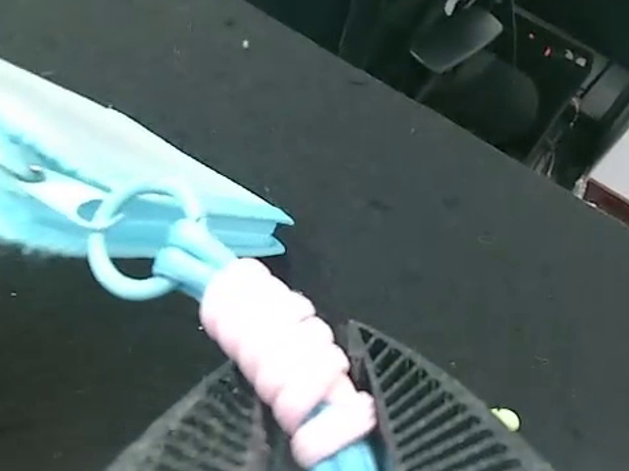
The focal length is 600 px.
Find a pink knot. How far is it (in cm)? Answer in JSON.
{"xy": [267, 325], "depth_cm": 10.7}
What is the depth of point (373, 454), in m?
0.103
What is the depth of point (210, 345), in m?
0.266
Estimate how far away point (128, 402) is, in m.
0.240
